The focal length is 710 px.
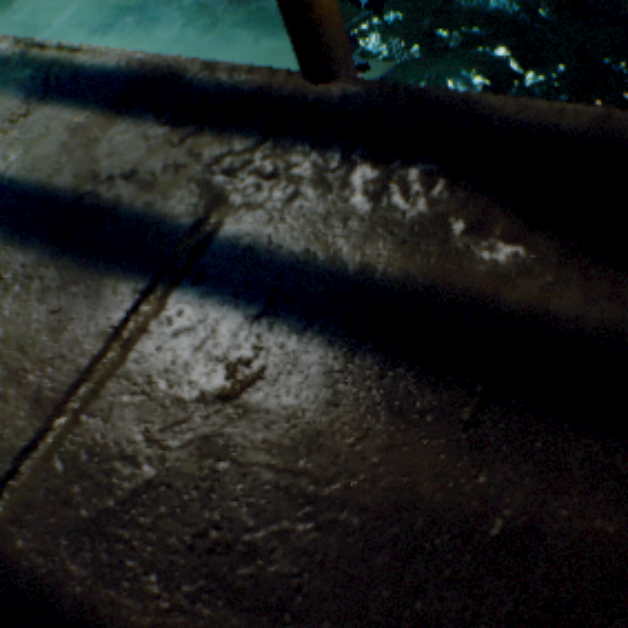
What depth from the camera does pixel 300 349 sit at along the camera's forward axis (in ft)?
1.94

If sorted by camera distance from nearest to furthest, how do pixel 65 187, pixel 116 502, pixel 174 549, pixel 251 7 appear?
pixel 174 549 < pixel 116 502 < pixel 65 187 < pixel 251 7

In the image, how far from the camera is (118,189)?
797mm

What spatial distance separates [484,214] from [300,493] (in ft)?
0.95

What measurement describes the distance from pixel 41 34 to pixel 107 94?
9.18ft

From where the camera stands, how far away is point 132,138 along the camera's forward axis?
0.85 meters

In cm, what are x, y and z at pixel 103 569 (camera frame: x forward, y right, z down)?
(52, -16, 19)

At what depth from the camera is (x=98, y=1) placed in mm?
3410

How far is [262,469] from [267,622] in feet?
0.38

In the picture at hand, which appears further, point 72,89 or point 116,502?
point 72,89

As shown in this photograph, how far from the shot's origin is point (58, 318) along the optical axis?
2.30 ft

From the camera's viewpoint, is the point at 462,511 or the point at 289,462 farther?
the point at 289,462

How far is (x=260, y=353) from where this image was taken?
60 cm

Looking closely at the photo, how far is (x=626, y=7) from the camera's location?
7.61ft

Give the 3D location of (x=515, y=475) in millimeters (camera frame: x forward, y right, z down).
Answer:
(468, 139, 112)

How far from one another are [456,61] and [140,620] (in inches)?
80.2

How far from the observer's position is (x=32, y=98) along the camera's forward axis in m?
0.97

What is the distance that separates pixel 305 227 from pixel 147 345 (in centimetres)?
18

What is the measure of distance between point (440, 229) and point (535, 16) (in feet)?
6.65

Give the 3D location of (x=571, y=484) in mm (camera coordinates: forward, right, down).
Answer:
(453, 172, 115)

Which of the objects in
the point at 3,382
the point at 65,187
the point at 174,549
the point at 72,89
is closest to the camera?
the point at 174,549

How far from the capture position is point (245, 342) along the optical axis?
0.61 metres

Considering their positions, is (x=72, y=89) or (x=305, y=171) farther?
(x=72, y=89)
